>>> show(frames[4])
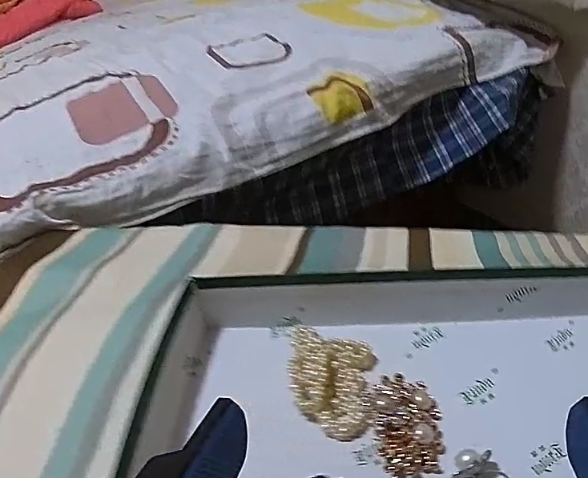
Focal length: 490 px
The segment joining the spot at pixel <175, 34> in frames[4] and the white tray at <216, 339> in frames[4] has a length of 69.1 centimetres.
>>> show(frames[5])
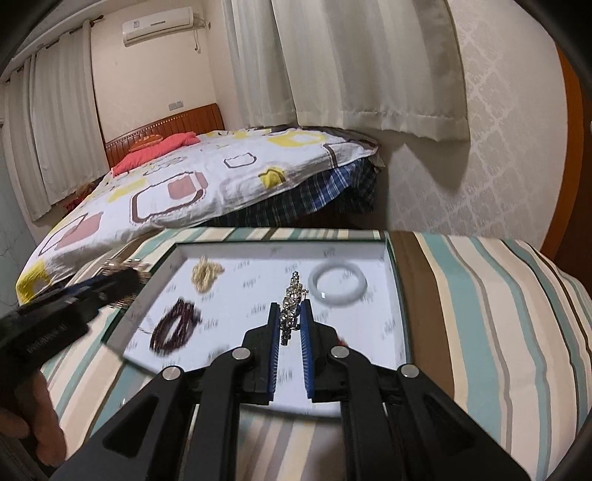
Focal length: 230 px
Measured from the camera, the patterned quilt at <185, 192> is 62.8 centimetres away.
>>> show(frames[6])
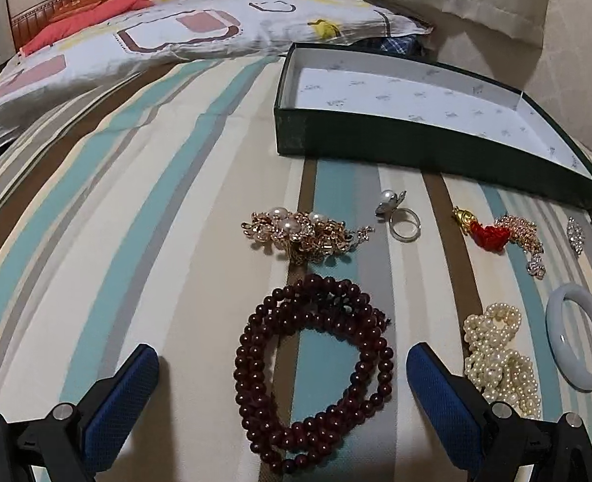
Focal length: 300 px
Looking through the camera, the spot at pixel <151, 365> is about 9.7 centimetres away.
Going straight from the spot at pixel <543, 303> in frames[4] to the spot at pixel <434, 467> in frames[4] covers 11.3 centimetres.
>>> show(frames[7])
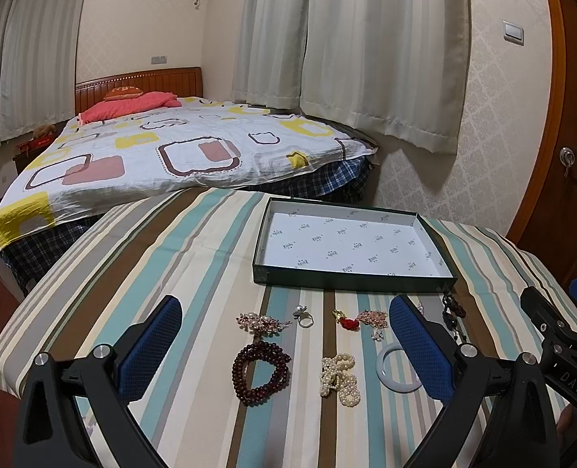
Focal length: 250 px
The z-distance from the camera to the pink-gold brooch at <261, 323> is 28.6 centimetres.
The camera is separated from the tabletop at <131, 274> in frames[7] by 33.0 centimetres.
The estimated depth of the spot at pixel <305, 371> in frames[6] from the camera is 10.7 centimetres.
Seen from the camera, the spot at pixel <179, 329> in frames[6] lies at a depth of 11.5 centimetres.
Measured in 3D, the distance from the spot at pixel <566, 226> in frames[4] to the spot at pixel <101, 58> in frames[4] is 94.0 centimetres.
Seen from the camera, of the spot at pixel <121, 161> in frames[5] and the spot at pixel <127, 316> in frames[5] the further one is the spot at pixel <121, 161> in frames[5].
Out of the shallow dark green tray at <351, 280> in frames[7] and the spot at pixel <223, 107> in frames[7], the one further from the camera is the spot at pixel <223, 107> in frames[7].
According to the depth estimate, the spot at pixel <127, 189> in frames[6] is 17.3 centimetres from the camera.
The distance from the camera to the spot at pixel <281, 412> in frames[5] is 16.0 centimetres.
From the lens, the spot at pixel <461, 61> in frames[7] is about 60.1 centimetres away.
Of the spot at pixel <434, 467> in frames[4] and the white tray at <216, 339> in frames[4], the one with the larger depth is the white tray at <216, 339> in frames[4].
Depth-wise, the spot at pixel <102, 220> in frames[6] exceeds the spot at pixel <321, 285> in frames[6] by 3.4 centimetres.
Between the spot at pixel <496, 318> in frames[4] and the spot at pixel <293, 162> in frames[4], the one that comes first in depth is the spot at pixel <496, 318> in frames[4].
